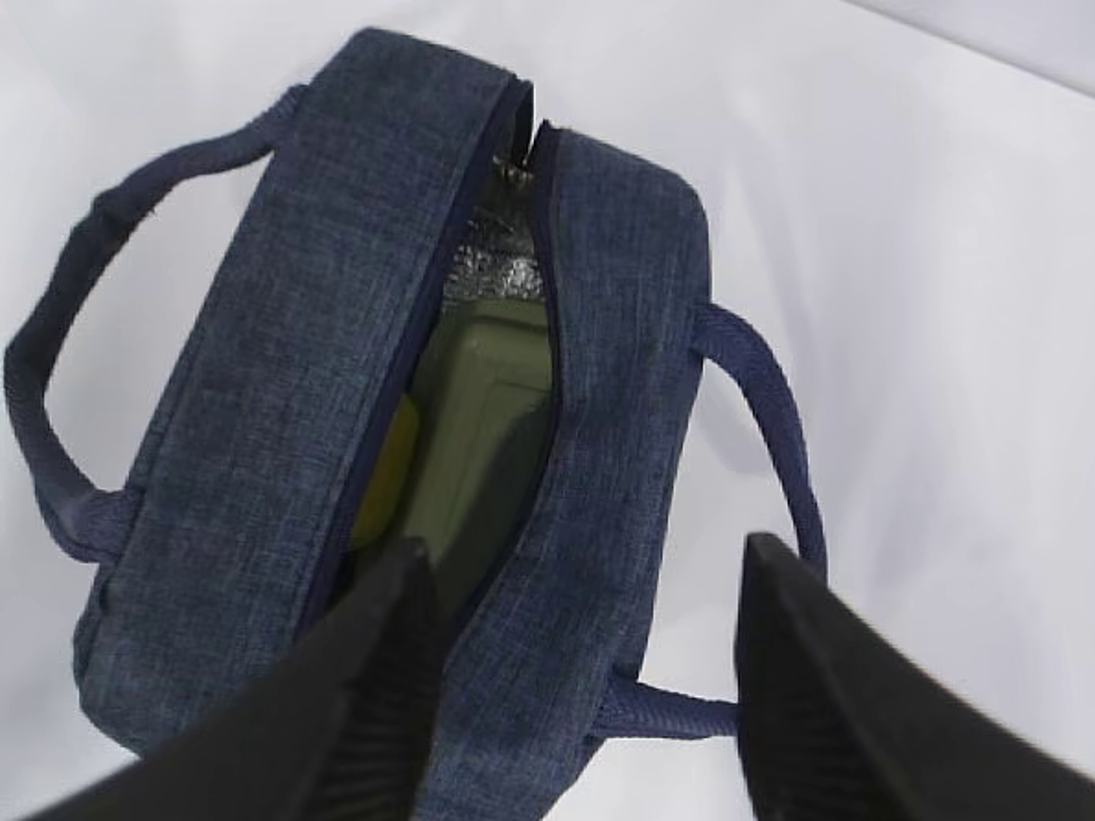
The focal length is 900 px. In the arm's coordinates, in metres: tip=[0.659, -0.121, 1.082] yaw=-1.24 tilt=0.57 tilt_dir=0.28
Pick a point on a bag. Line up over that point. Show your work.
Bag: at (267, 332)
Going straight down, the gripper lands at: (562, 566)
Offset right in the picture ≈ -0.078 m
Offset up in the picture ≈ 0.063 m
Picture right, in the arm's axes = (cos(yaw), sin(yaw)) = (cos(-1.24), sin(-1.24)) = (0.325, -0.946)
Picture up, in the arm's axes = (-sin(yaw), cos(yaw)) = (0.946, 0.325)
Move = offset right · picture right + offset up · picture up = -0.078 · (0.325, -0.946) + 0.063 · (0.946, 0.325) = (0.034, 0.094) m
Goal = tip + move = (0.659, -0.121) + (0.034, 0.094) = (0.693, -0.027) m
Distance to move = √(0.034² + 0.094²) = 0.100 m
Lined up to begin with (within 0.02 m)? 0.100 ≥ 0.02, so no
